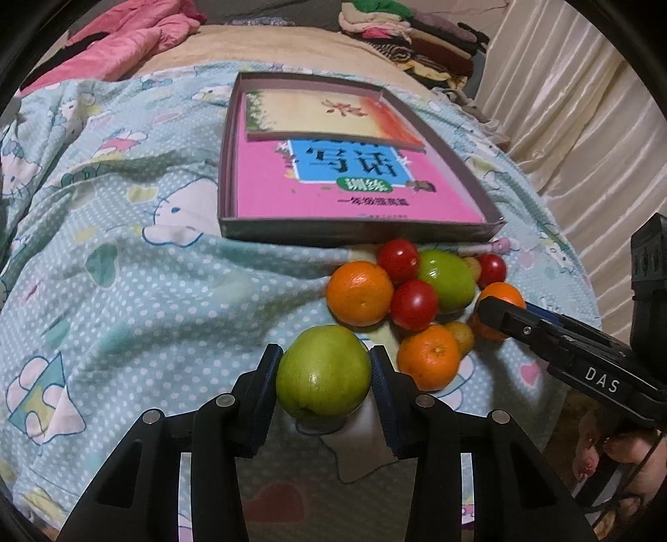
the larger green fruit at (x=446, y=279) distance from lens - 152 millimeters
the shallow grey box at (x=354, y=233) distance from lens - 147 millimeters
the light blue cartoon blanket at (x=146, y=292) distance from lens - 110 millimeters
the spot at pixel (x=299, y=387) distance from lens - 88 millimeters
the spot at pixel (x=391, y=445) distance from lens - 68 millimeters
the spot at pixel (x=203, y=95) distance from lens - 241 millimeters
